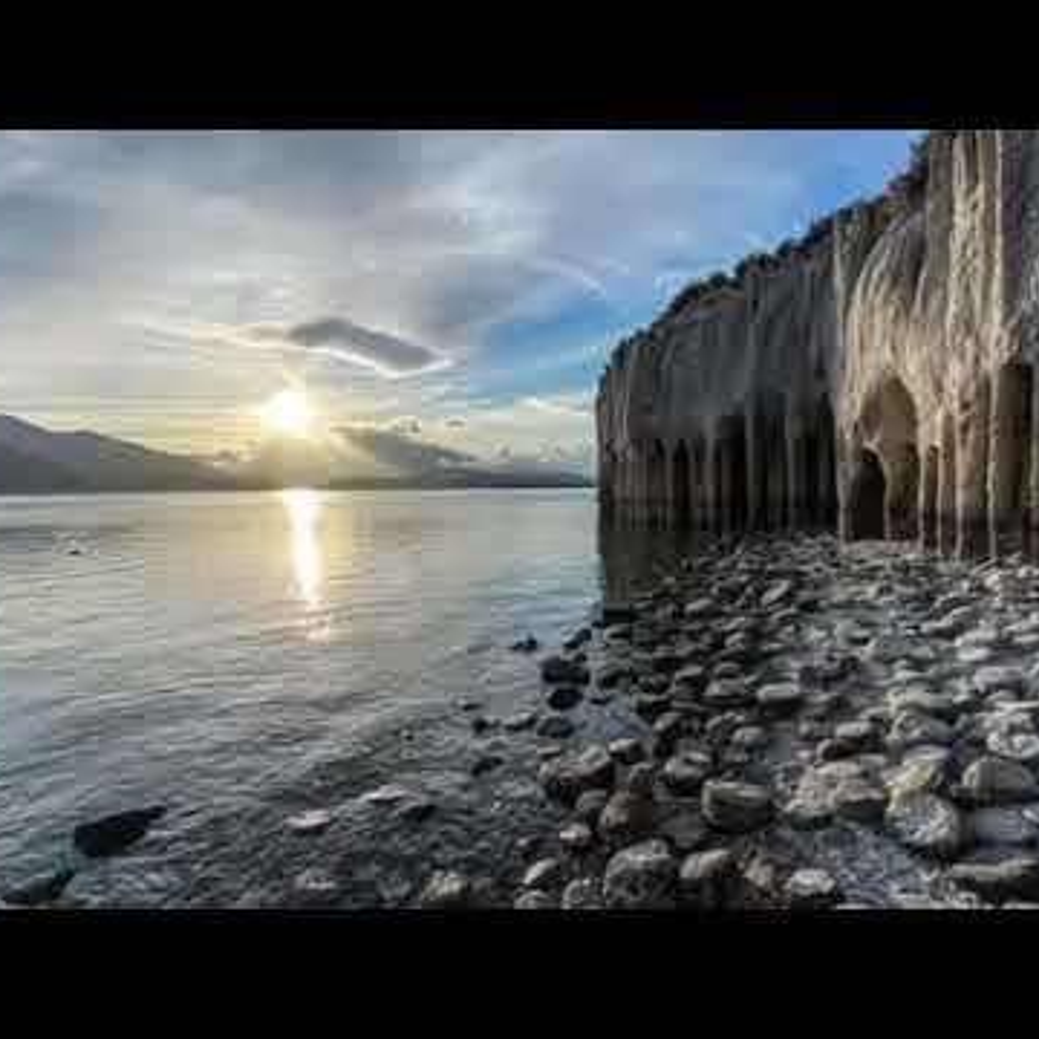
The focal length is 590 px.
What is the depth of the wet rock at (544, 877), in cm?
407.8
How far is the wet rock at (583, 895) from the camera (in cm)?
382.2
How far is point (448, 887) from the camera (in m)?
4.137
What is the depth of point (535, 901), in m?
3.844
